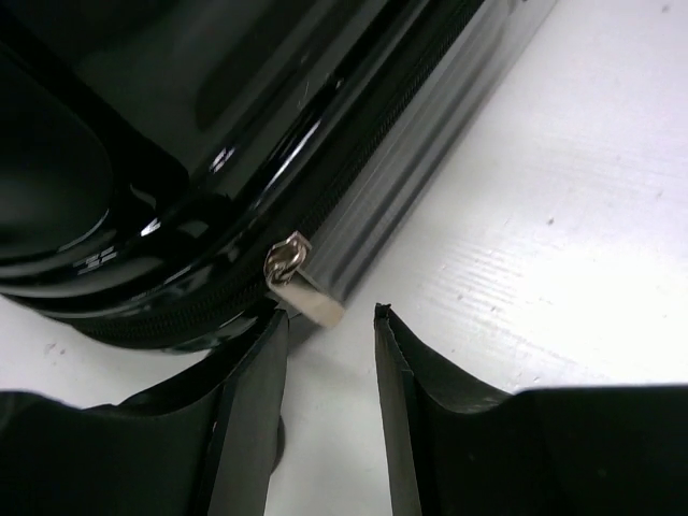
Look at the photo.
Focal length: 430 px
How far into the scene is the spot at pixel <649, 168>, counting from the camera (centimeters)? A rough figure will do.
~23 centimeters

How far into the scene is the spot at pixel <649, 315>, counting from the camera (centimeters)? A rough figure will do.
~21 centimeters

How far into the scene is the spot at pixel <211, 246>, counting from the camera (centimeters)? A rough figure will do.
~12 centimeters

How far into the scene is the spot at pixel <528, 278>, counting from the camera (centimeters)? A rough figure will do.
~22 centimeters

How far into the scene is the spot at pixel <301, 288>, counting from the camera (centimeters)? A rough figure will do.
~15 centimeters

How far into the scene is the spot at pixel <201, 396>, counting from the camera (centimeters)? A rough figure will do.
~7 centimeters

